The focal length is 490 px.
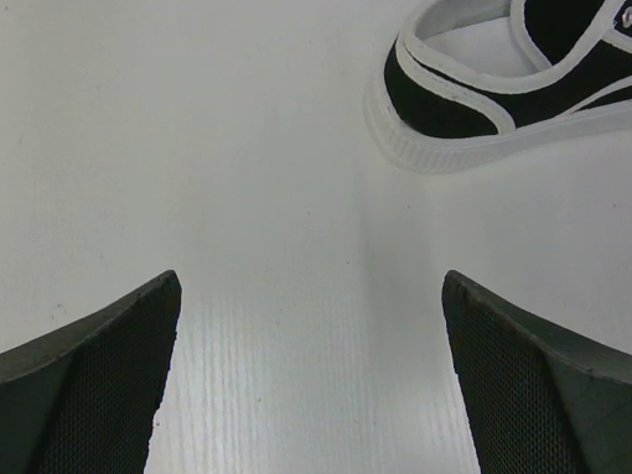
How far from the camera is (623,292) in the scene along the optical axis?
0.259 meters

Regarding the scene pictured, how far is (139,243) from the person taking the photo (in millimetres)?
302

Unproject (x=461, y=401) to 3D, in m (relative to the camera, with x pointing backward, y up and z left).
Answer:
(-0.261, -0.088, -0.078)

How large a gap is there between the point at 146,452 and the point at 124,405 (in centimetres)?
2.3

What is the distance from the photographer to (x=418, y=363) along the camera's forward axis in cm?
26.8

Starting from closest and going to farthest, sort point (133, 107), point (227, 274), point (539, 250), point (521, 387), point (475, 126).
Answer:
1. point (521, 387)
2. point (475, 126)
3. point (539, 250)
4. point (227, 274)
5. point (133, 107)

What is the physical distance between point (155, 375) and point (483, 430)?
3.26 inches

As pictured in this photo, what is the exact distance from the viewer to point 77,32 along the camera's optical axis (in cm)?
33.9

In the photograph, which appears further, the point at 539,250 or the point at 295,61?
the point at 295,61

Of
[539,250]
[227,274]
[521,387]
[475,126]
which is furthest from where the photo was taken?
[227,274]

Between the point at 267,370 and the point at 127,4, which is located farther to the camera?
the point at 127,4

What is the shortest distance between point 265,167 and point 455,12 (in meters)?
0.138

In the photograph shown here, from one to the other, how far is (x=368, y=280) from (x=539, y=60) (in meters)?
0.149

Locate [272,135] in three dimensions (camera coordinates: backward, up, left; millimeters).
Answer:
(-303, 64, 28)

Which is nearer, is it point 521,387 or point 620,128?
point 521,387

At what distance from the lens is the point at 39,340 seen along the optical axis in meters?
0.095

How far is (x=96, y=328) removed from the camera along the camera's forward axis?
99 mm

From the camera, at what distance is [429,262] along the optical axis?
0.276 metres

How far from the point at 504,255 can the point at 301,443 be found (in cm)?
15.3

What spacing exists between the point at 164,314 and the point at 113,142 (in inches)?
8.76

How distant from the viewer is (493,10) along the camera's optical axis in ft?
0.820

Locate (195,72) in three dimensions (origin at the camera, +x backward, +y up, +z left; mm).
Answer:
(-319, 111, 81)

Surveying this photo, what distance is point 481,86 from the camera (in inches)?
8.40
